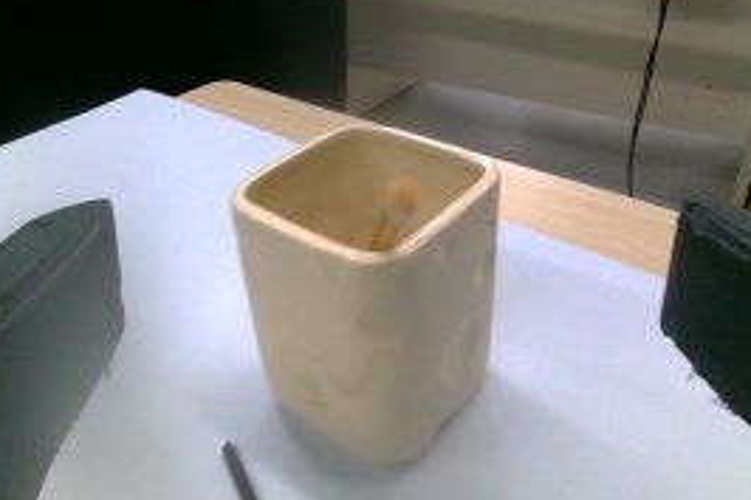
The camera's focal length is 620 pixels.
A straight line from the cream square cup at x=371, y=317 to the makeup brush at x=402, y=193 would be 8.3 centimetres long.
The physical length of the cream square cup at x=371, y=317 comes to roughly 13.6 centimetres.
Edge to edge, the cream square cup at x=371, y=317 spans 9.6 centimetres.
From the viewpoint of this photo, the makeup brush at x=402, y=193 is 27.1 centimetres away.
